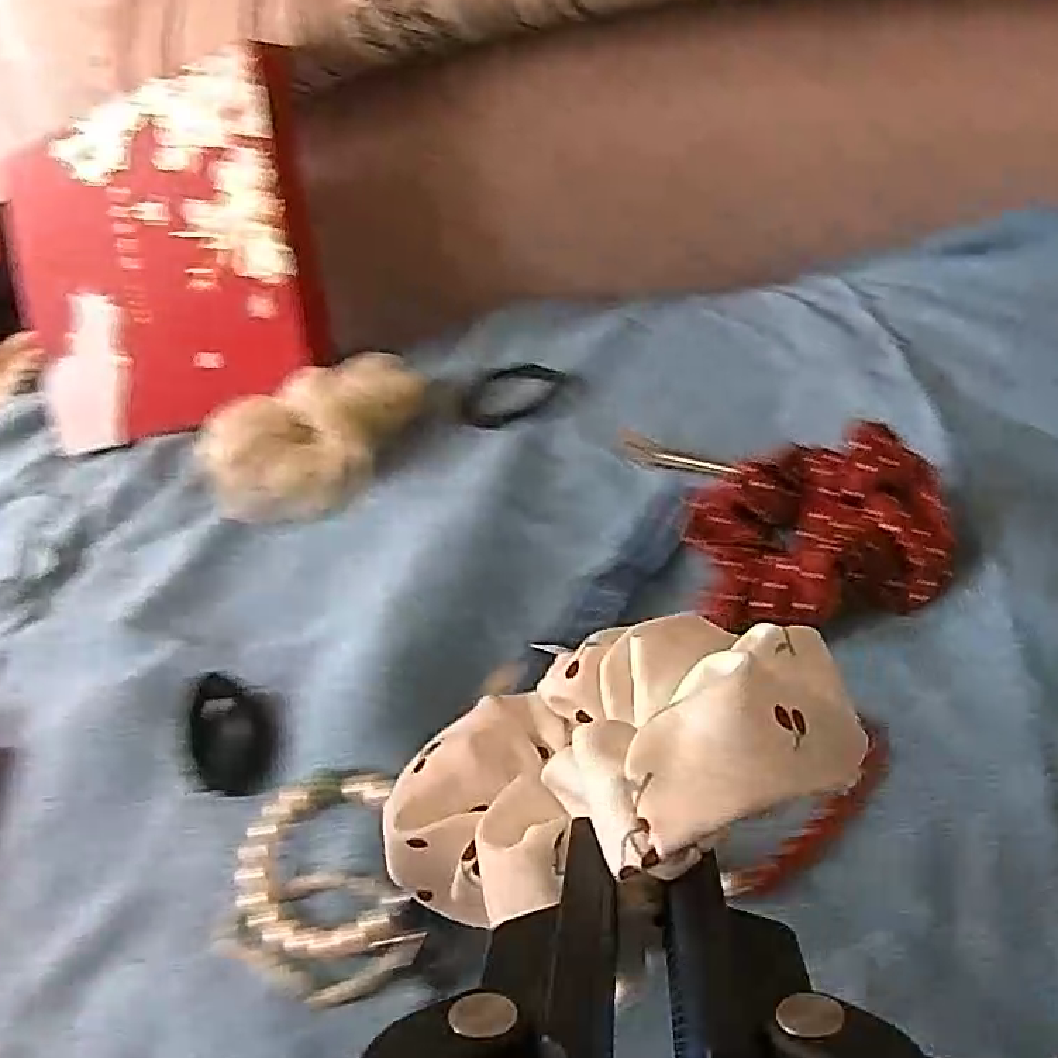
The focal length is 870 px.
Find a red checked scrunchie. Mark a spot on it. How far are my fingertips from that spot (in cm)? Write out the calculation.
Where the fingertips would meet: at (635, 856), depth ≈ 12.9 cm
Red checked scrunchie: at (800, 533), depth ≈ 28.7 cm
Ahead = object depth - fingertip depth = 28.7 - 12.9 = 15.8 cm
Right of the fingertips ≈ 5.7 cm
Down from the fingertips ≈ -6.5 cm
Straight-line distance = √(ahead² + right² + down²) = √(15.8² + 5.7² + (-6.5)²) = 18.0 cm
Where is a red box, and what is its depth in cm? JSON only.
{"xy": [159, 234], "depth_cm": 44.6}
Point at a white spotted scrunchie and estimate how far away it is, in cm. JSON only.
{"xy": [668, 730], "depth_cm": 11.1}
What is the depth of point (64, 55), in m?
0.601
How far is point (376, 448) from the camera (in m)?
0.428
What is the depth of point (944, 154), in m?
0.445
